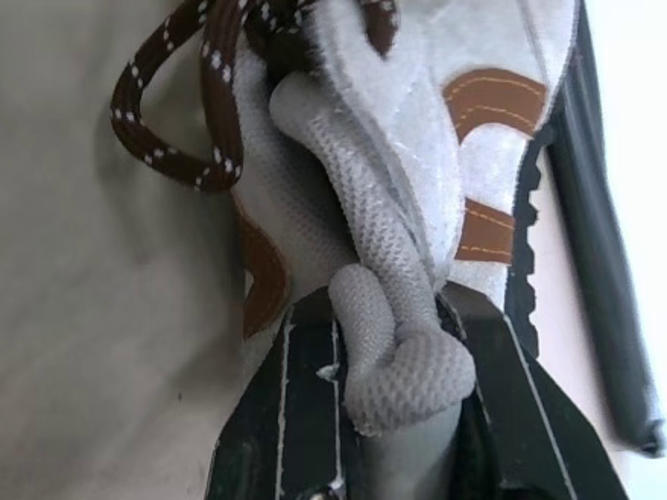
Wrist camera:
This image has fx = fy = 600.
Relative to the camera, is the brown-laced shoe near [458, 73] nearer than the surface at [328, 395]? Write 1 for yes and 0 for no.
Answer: 0
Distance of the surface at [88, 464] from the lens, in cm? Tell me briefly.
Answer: From where the picture was taken, the surface at [88, 464] is about 9.1 centimetres away.
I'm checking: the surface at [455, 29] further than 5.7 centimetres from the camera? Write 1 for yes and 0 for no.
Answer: 1
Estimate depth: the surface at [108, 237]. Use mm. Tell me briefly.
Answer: Seen from the camera, the surface at [108, 237] lies at a depth of 97 millimetres.
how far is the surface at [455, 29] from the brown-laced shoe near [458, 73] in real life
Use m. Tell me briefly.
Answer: The brown-laced shoe near [458, 73] and the surface at [455, 29] sit about 0.008 metres from each other.
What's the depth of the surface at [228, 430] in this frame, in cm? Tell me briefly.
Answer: In camera coordinates, the surface at [228, 430] has a depth of 6.3 centimetres.
